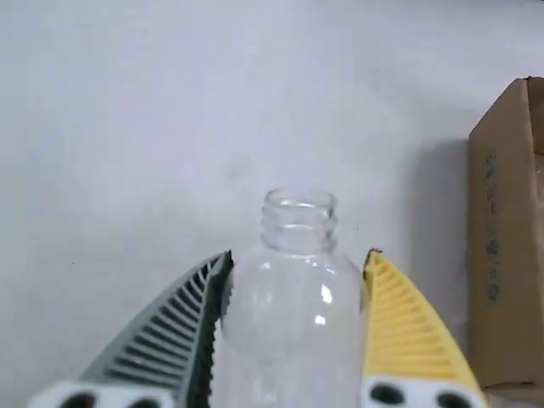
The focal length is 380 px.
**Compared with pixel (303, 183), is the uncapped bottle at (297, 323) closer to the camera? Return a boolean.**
True

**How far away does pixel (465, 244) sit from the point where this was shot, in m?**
Around 0.220 m.

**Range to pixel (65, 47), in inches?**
Around 11.3 in.

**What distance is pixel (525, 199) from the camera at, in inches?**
Around 6.8 in.

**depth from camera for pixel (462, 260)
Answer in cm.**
Around 21.4 cm.

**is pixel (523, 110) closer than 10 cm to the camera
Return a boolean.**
False

